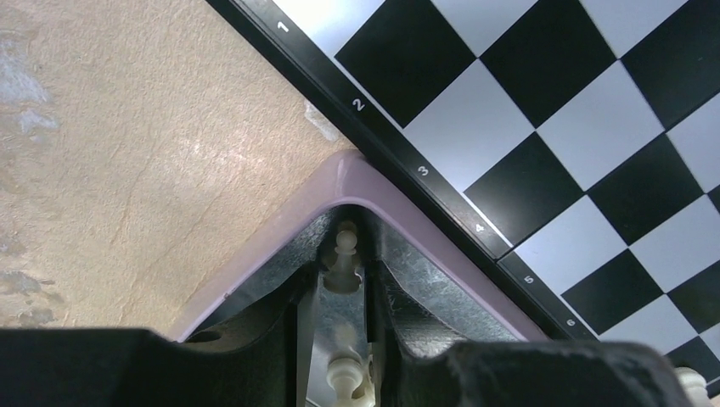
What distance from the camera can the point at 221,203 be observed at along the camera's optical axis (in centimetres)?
14.6

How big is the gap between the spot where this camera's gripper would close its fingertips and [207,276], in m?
0.062

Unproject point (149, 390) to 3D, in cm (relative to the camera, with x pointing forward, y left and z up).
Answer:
(3.6, 2.2, -1.8)

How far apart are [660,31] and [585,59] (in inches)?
0.91

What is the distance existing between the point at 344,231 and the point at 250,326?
0.067 metres

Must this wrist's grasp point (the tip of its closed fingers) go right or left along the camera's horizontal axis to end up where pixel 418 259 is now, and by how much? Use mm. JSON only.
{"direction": "right", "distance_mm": 30}

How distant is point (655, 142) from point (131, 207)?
0.197m

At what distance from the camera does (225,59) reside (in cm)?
12.5

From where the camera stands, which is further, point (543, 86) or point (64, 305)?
point (64, 305)

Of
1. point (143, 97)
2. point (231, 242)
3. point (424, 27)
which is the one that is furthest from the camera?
point (231, 242)

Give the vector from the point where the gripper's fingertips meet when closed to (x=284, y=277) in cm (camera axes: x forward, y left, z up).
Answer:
(0.8, 2.7, -0.5)

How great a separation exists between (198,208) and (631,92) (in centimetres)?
16.1

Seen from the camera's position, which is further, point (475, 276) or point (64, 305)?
point (64, 305)

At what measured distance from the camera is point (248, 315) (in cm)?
8.9

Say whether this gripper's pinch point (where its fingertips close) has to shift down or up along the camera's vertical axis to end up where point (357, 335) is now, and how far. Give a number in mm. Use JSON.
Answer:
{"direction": "down", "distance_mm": 35}

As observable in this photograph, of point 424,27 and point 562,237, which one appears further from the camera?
point 562,237

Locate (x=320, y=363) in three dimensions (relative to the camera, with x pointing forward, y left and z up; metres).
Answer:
(0.177, 0.022, -0.076)

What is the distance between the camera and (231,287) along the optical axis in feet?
0.337

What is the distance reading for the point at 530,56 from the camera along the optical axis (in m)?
0.112

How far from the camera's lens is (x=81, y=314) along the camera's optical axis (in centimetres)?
16.5

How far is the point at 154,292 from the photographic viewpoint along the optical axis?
0.530 ft

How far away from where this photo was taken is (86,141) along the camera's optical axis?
5.31 inches

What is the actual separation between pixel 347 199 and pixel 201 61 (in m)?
0.078

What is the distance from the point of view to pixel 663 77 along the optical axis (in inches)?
4.56

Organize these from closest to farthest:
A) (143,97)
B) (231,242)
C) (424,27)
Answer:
1. (424,27)
2. (143,97)
3. (231,242)

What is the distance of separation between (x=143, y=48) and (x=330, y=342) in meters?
0.141

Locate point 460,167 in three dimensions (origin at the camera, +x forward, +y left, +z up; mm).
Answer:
(126, -33, 14)
